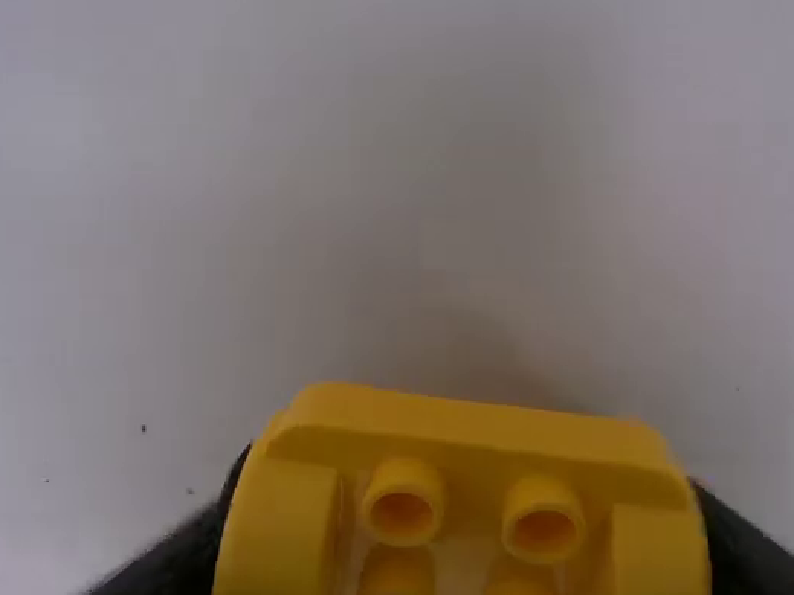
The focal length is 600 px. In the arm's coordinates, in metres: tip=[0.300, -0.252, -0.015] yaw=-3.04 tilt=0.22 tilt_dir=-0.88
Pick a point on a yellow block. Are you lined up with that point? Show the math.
Yellow block: pixel (469, 423)
Where the gripper would land: (462, 514)
Offset right in the image ≈ 0.002 m
Offset up in the image ≈ 0.023 m
Image right, in the arm's axes = (cos(yaw), sin(yaw)) = (cos(-3.04), sin(-3.04)) = (-0.995, -0.101)
Image up, in the arm's axes = (-sin(yaw), cos(yaw)) = (0.101, -0.995)
Move = offset right × image right + offset up × image up = 0.002 × (-0.995, -0.101) + 0.023 × (0.101, -0.995) = (0.000, -0.023) m
New position = tip + move = (0.300, -0.252) + (0.000, -0.023) = (0.300, -0.275) m
Length of the move = √(0.000² + (-0.023)²) = 0.023 m
Lined up (within 0.02 m)? 0.023 ≥ 0.02, so no
